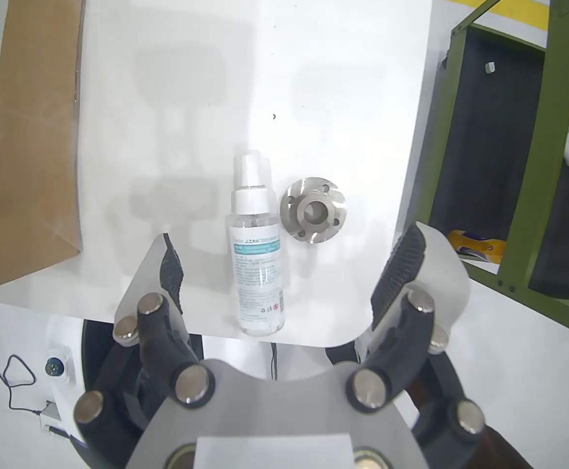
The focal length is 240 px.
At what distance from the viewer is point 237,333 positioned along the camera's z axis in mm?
227

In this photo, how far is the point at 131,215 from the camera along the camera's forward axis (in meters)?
0.20

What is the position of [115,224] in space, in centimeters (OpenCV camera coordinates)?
(-15.2, -0.9, 20.7)

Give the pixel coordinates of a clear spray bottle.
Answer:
(255, 251)

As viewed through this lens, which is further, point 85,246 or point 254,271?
point 85,246

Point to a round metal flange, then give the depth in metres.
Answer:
(314, 216), 0.187 metres

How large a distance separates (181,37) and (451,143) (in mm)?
766

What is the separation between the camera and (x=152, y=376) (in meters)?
0.06

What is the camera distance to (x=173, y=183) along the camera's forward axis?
0.653 feet

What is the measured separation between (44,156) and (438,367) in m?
0.25

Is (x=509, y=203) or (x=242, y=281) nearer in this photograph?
(x=242, y=281)

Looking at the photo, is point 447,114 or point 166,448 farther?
point 447,114

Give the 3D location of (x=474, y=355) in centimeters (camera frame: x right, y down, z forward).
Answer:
(81.0, 52.1, 95.5)

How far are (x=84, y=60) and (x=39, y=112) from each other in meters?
0.07

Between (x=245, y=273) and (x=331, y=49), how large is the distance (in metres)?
0.19

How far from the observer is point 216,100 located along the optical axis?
184mm

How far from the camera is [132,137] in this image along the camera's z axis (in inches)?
7.53

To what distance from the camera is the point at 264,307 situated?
0.616 feet

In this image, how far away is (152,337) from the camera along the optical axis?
69 mm
